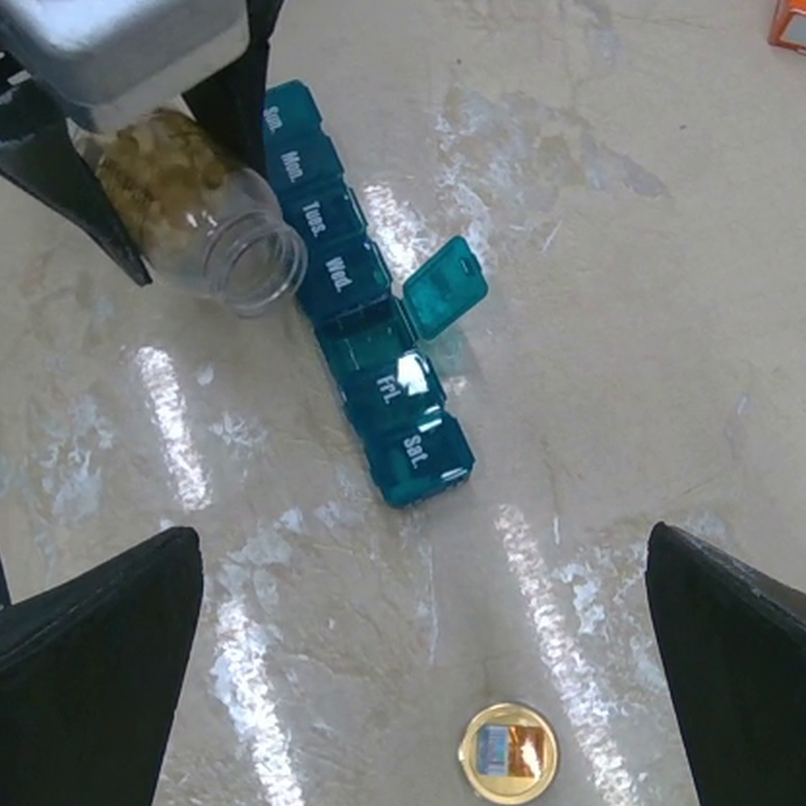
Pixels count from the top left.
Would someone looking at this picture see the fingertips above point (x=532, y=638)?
Yep.
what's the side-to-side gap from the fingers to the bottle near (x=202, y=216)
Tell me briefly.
It comes to 7.5 cm left.
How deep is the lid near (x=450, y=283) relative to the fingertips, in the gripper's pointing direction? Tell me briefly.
Looks like 16.6 cm.
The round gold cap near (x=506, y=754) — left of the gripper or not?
nope
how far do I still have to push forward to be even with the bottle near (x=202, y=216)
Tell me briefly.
About 14.2 cm.
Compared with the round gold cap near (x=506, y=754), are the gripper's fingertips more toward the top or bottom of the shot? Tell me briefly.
The gripper's fingertips are closer to the top edge than the round gold cap near (x=506, y=754).
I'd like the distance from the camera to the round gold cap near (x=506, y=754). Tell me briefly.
Somewhere near 28.8 cm.
